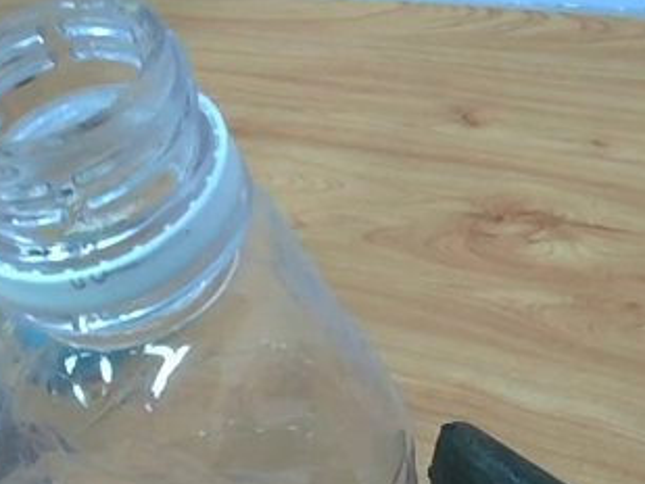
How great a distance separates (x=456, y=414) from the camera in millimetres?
298

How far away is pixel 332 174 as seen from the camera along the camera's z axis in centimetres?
39.1

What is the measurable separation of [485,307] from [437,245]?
36 millimetres

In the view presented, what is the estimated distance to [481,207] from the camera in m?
0.37

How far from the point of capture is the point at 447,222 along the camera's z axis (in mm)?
362

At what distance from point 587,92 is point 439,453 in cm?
30.0

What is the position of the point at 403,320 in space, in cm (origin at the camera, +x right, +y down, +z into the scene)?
(2.9, 2.9, 32.9)

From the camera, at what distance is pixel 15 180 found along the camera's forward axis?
0.09 m

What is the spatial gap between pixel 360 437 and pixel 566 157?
280 millimetres

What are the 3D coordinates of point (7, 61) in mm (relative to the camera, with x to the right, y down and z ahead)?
(-35, -20, 98)

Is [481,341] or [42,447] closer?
[42,447]

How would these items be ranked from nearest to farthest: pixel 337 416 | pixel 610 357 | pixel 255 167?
pixel 337 416, pixel 610 357, pixel 255 167

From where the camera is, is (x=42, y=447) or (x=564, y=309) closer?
(x=42, y=447)

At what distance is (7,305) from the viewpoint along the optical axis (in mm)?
105

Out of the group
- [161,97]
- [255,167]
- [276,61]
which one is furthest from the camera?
[276,61]

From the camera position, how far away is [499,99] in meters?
0.41

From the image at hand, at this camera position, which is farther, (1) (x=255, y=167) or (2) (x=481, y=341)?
(1) (x=255, y=167)

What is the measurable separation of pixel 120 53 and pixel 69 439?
0.160 ft

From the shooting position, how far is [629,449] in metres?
0.28

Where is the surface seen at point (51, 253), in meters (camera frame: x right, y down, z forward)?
(-0.030, 0.001, 0.097)

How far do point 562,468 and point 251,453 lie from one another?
19.0cm

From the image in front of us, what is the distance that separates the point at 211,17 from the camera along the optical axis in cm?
49.5

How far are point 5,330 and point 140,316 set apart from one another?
0.02 metres
